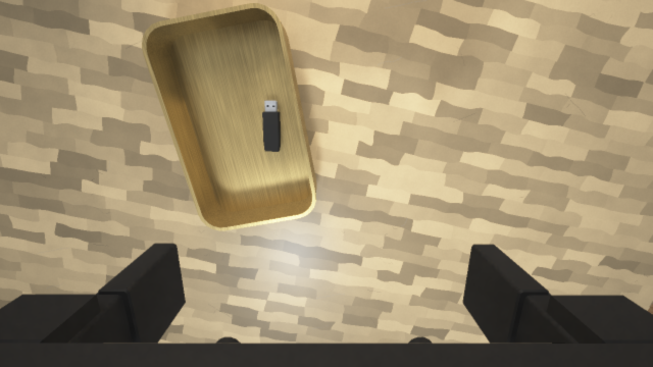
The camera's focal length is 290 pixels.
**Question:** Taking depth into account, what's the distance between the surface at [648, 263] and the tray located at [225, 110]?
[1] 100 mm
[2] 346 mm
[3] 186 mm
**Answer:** [2]

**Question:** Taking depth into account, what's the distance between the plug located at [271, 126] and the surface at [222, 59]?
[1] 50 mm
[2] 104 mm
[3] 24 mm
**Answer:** [1]

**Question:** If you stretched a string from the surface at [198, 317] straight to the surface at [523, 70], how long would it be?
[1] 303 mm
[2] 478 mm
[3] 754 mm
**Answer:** [1]

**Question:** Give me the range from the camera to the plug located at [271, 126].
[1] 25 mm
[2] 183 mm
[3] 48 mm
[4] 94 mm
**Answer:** [2]

